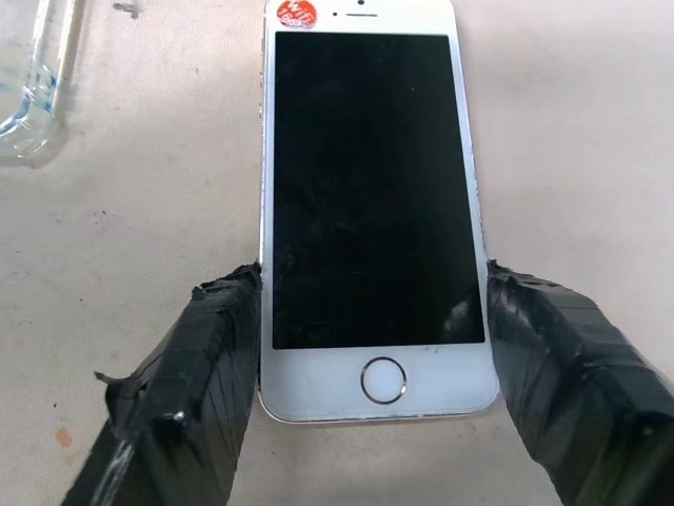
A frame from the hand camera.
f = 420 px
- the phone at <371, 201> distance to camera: 10.6 cm
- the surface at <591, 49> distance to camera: 13.1 cm
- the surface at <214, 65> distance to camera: 12.4 cm
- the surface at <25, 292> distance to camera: 10.5 cm
